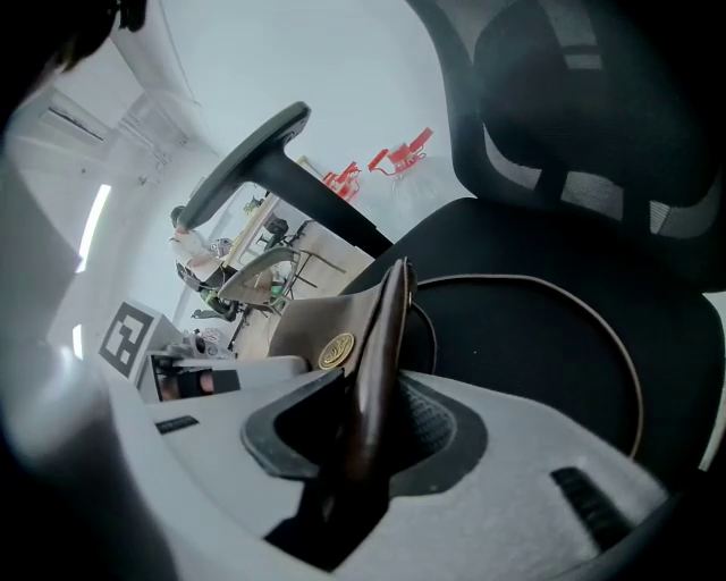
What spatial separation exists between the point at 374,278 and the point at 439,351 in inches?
5.97

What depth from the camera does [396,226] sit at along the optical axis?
1.959 ft

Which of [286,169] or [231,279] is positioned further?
[231,279]

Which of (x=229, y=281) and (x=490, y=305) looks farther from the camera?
(x=229, y=281)

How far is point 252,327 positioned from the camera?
2.604 meters

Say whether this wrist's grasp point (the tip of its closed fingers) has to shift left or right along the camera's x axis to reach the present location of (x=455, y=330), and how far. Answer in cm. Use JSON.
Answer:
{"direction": "right", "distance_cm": 10.6}

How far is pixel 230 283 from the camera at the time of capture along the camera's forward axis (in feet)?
2.343

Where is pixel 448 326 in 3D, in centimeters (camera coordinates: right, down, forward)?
(9.4, 4.7, 18.1)

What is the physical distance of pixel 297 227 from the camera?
3242mm

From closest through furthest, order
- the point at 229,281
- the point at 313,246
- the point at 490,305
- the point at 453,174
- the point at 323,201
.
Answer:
the point at 490,305, the point at 323,201, the point at 453,174, the point at 229,281, the point at 313,246

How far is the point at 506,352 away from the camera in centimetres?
13.2

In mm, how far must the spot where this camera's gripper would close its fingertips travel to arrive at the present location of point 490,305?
159

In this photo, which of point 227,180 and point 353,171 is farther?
point 353,171

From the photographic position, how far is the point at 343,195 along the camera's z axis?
1.898ft

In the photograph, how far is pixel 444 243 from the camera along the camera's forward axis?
248mm

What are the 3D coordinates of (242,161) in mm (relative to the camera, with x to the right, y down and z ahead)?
(-165, -164, 169)

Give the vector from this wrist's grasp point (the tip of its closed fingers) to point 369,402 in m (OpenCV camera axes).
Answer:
(0.009, 0.014, -0.019)

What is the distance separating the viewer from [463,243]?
0.231 m

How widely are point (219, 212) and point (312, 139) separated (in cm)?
296.1

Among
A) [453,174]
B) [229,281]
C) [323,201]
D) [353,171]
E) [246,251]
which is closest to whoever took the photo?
[323,201]

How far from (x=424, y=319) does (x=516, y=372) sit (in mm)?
113

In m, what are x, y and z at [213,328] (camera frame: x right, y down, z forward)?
(-3.362, 0.957, 3.000)

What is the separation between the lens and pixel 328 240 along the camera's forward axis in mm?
1939

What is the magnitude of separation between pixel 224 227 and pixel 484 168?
3.829 metres

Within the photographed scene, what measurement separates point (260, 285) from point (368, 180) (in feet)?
2.565

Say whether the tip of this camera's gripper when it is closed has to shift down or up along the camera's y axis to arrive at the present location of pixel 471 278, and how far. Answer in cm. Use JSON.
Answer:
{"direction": "up", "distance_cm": 6.1}

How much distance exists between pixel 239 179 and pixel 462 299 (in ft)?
1.103
